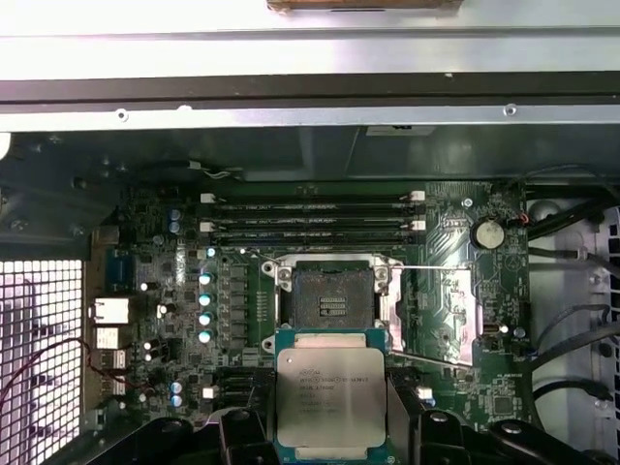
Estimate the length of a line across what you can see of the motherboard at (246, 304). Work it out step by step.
Real span ≈ 29.9 cm
Edge pixels: (95, 303), (528, 306)
Span in the image = √((528 - 95)² + (306 - 303)²) = 433 px
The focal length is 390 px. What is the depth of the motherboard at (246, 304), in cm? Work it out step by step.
Depth = focal length · real span / span in the image = 390 · 29.9 / 433 = 26.9 cm
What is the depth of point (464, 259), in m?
0.279
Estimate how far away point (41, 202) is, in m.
0.179
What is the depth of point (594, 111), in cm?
13.3
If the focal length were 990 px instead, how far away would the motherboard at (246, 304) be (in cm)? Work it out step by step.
Depth = focal length · real span / span in the image = 990 · 29.9 / 433 = 68.4 cm
